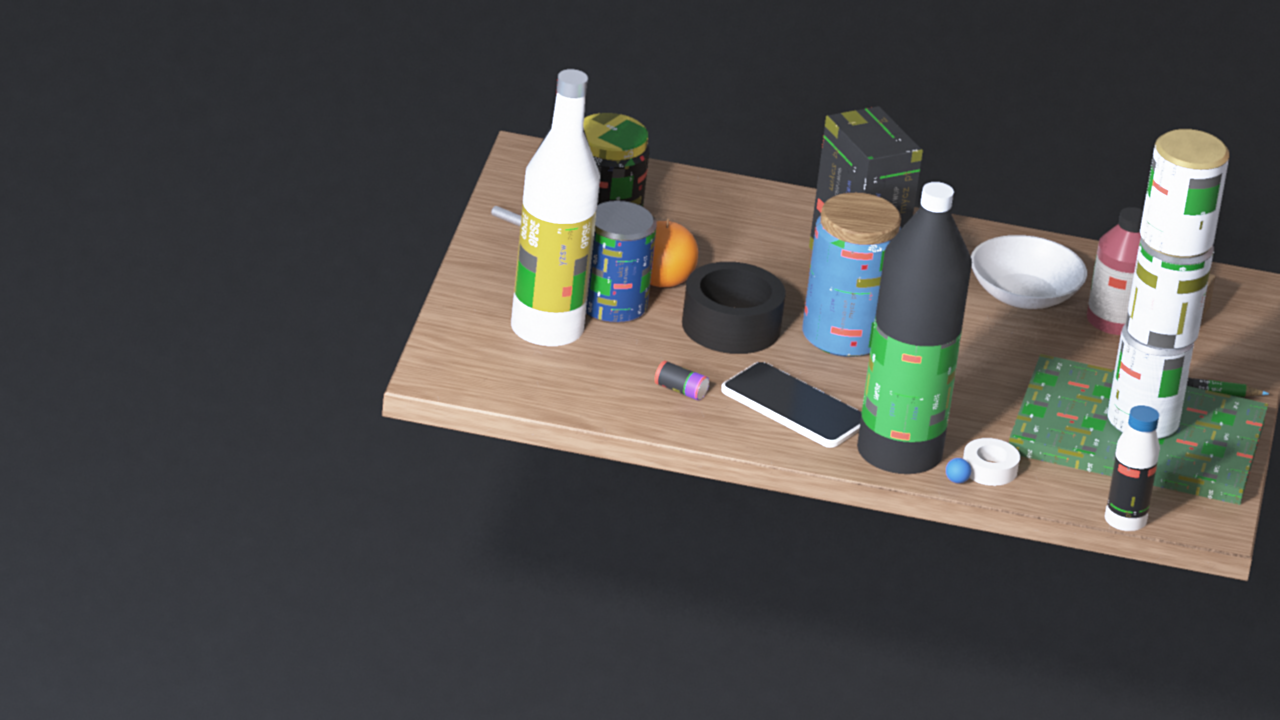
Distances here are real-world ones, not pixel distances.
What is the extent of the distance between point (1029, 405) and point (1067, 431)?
5.6 cm

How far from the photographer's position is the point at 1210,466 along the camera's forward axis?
5441 mm

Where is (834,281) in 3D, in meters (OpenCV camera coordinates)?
(0.201, -0.081, 5.533)

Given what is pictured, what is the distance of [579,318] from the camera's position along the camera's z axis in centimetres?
555.0

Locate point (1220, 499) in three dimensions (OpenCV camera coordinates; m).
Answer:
(0.589, 0.142, 5.426)

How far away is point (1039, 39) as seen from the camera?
24.538ft

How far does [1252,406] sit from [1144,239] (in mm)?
278

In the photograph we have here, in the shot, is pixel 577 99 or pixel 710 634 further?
pixel 710 634

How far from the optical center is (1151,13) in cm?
757.3

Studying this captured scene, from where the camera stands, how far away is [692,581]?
20.702 ft

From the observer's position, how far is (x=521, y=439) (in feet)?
17.858

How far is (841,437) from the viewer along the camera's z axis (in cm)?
544.4

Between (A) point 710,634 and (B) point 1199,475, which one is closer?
(B) point 1199,475

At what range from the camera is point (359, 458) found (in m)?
6.457

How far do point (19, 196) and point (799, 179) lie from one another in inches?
40.72

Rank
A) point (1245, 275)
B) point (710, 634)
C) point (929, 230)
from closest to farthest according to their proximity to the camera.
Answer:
point (929, 230) → point (1245, 275) → point (710, 634)

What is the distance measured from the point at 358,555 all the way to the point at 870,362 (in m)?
1.092
